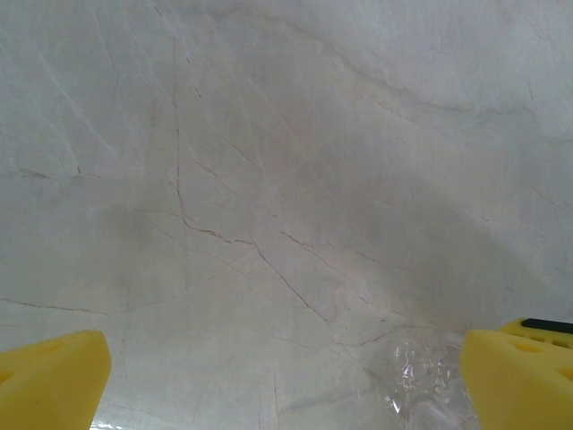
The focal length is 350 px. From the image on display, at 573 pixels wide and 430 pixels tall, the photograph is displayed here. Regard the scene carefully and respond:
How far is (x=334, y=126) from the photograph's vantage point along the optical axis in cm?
19.4

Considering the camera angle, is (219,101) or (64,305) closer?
(64,305)

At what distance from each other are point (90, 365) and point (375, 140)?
178 millimetres

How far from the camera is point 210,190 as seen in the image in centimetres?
16.4

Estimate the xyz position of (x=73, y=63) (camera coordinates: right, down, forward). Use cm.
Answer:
(-8.5, -6.2, 14.2)

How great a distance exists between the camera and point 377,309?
202mm

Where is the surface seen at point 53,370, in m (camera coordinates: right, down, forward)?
(-0.047, 0.032, 0.072)

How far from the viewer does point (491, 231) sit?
0.25 m

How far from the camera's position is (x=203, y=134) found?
0.536 ft

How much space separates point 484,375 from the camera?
0.275ft

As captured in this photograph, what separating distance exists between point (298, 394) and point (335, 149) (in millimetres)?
131

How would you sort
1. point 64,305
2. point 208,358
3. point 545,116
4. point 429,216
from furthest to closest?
point 545,116
point 429,216
point 208,358
point 64,305

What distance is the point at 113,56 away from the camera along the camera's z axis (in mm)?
148

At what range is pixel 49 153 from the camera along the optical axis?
137 millimetres

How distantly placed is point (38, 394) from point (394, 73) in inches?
8.80

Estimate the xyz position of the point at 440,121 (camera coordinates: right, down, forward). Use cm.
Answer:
(10.5, -6.2, 23.0)

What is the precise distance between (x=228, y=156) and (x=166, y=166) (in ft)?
0.10

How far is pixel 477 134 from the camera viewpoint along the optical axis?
0.804 feet

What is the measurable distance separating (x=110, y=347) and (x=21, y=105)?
0.10m

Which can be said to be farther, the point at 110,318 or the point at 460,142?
the point at 460,142

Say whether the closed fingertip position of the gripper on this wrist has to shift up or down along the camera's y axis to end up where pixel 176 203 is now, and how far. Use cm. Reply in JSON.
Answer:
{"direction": "up", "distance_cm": 4.1}

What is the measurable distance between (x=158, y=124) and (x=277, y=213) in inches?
2.71

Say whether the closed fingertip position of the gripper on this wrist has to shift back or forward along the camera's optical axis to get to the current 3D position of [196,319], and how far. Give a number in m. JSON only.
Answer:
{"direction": "forward", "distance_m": 0.066}

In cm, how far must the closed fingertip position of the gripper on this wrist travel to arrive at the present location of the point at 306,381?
10.3

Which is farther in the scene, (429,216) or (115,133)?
(429,216)

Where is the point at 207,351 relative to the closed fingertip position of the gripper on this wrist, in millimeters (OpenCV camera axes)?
(-35, 27, 68)

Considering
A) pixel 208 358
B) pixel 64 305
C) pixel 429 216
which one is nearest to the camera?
pixel 64 305
